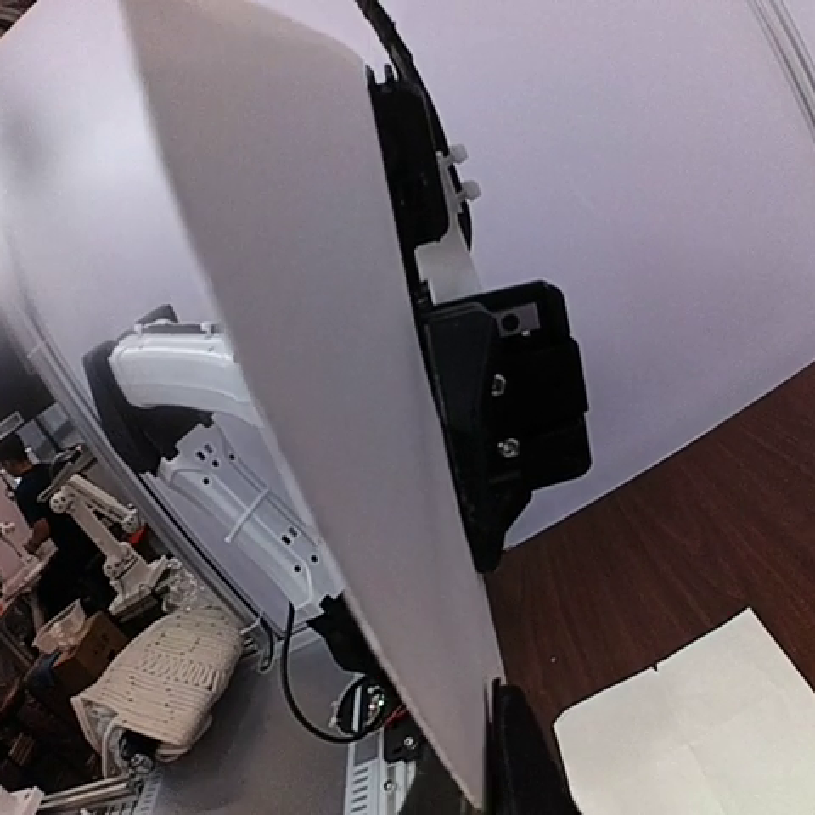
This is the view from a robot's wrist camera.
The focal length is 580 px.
the 3d offset from hand to the paper seen at (724, 730) in hand frame
Right: 17.2cm, then down: 25.9cm, then forward: 15.4cm.
